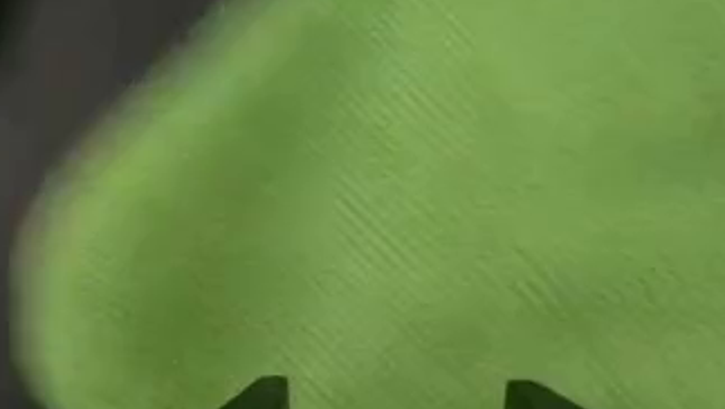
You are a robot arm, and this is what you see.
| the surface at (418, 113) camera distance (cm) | 13.6 |
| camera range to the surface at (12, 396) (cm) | 13.8 |
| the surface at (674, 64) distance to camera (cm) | 12.9 |
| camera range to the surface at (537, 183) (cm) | 12.8 |
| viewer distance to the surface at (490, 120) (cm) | 13.3 |
